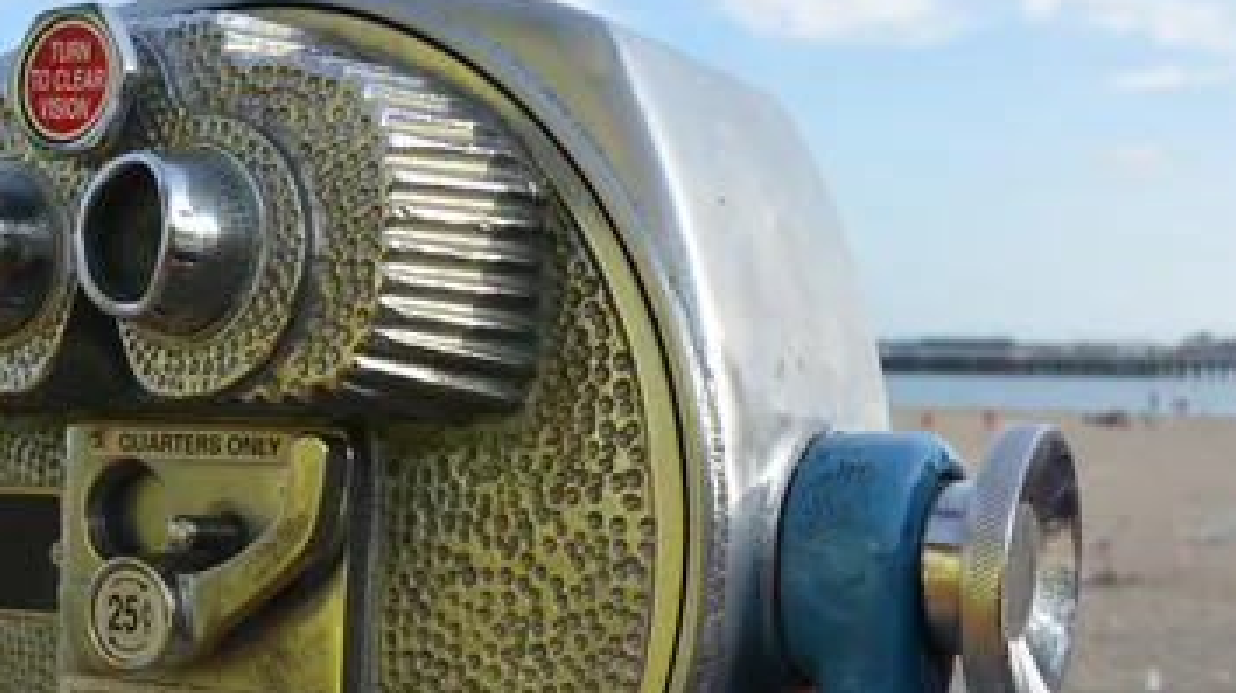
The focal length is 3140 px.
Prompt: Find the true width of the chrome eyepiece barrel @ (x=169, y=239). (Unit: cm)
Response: 5.8

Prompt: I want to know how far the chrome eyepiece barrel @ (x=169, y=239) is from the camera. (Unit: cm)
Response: 92.8

